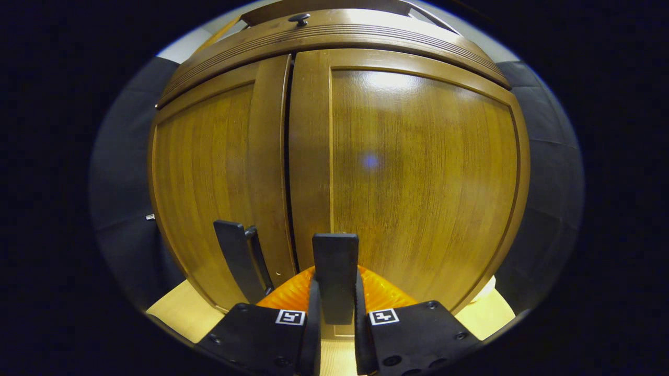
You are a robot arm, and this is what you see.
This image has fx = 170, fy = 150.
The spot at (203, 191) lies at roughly 5.4 inches from the camera.
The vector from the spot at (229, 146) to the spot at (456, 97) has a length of 8.4 inches.
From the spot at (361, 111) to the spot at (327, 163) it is 2.1 inches.
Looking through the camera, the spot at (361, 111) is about 4.4 inches away.
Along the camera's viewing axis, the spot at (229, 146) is 5.0 inches out.
